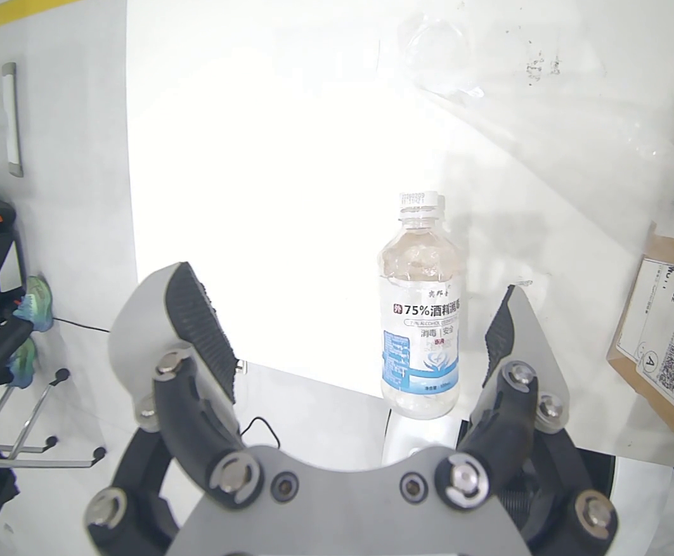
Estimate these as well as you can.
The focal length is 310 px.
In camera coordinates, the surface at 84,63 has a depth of 1088 mm.
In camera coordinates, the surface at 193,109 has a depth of 308 mm.
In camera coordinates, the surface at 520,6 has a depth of 200 mm.
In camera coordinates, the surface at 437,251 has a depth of 218 mm.
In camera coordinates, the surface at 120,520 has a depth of 61 mm.
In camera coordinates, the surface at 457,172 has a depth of 243 mm.
